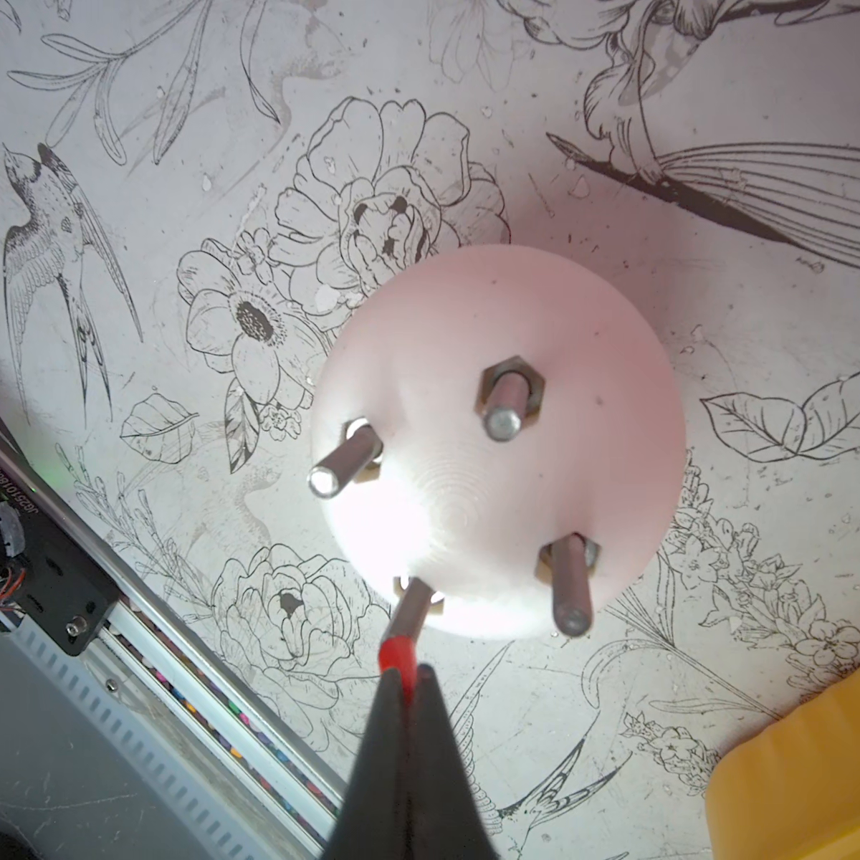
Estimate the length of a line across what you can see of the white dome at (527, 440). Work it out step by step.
Physical span: about 9.9 cm
Opposite edges: (309, 450), (685, 434)
Span in pixels = sqrt((685 - 309)^2 + (450 - 434)^2) = 376 px
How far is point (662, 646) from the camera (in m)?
0.229
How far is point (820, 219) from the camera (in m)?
0.175
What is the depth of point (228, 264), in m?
0.244
